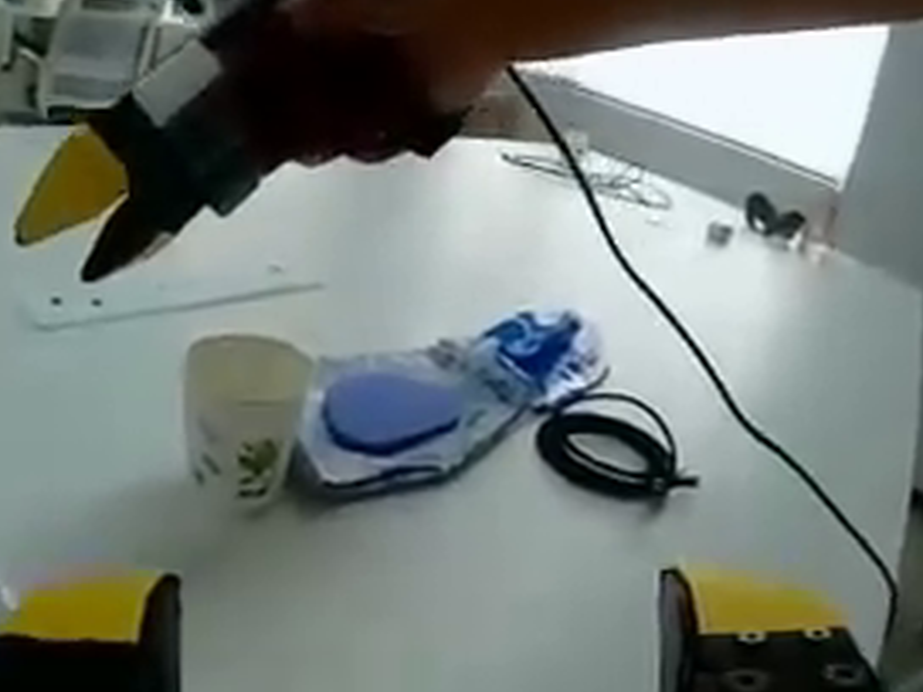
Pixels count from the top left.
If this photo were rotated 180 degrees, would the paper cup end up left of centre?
No.
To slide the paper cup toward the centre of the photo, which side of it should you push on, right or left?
Left.
